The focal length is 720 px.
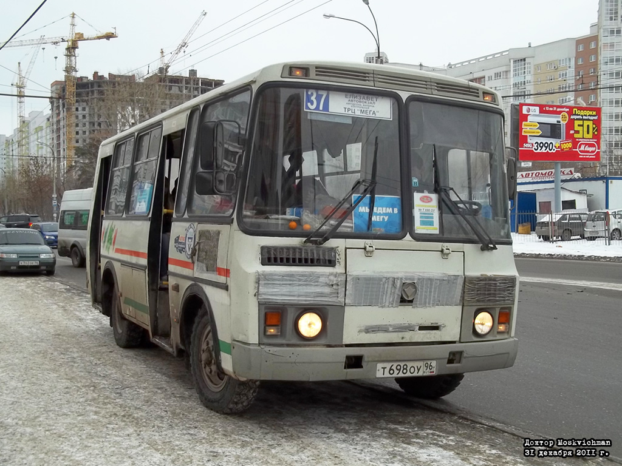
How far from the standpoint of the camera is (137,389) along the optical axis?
6688mm

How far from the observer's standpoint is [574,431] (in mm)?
5648

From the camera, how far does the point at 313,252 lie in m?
5.08

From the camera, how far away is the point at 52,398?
628 cm

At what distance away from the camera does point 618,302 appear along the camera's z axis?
13.5 metres

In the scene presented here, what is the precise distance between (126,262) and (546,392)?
476 cm

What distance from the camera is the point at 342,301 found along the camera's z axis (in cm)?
512

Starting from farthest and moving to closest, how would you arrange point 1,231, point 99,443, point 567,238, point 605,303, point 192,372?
point 567,238 > point 1,231 > point 605,303 > point 192,372 > point 99,443

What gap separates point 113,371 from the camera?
7.54 meters

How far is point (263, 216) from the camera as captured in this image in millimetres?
5105

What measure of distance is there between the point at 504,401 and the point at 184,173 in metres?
3.56

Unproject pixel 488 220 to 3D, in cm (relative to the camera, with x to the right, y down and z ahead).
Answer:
(143, -10, 580)

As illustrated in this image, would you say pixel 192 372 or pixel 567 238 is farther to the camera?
pixel 567 238

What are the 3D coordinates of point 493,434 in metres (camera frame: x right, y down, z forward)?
(1.37, 1.51, 5.42)

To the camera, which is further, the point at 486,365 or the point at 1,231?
the point at 1,231

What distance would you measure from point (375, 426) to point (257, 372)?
45.8 inches

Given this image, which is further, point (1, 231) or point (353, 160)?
point (1, 231)

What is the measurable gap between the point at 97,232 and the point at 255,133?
20.0 feet

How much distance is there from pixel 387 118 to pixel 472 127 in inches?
32.2

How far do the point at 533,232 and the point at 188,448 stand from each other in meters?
41.6

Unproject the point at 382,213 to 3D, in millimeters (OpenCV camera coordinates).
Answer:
(532, -142, 5336)

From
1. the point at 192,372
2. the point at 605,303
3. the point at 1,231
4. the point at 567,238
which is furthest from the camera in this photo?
the point at 567,238

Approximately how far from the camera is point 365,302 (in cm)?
519
